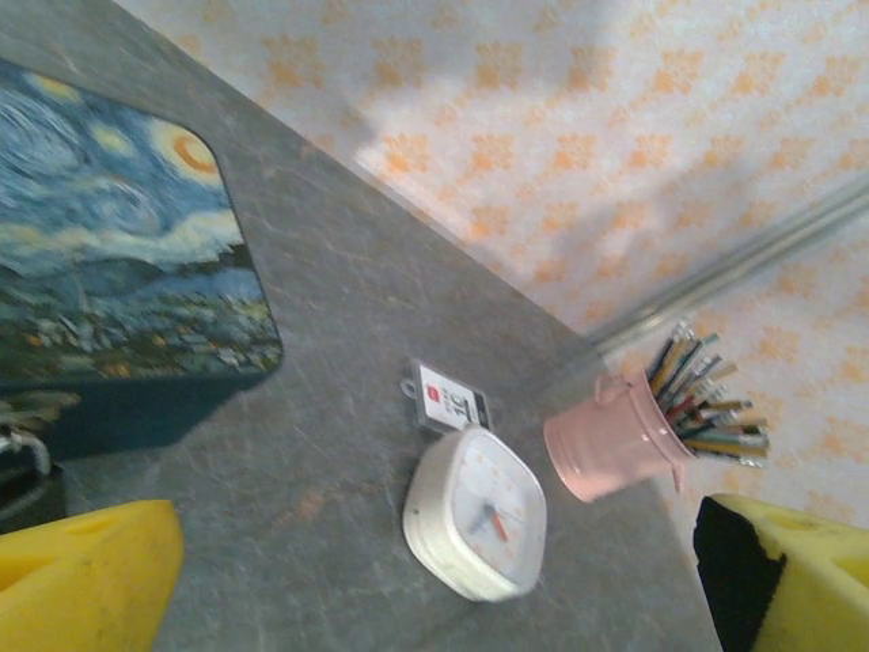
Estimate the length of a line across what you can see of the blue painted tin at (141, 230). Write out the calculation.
Actual size ≈ 14.0 cm
Endpoints: (141, 110), (141, 446)
Size in pixels = 446 - 110 = 336 px
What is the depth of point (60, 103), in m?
0.195
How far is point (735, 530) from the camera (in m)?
0.081
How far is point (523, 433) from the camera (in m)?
0.505
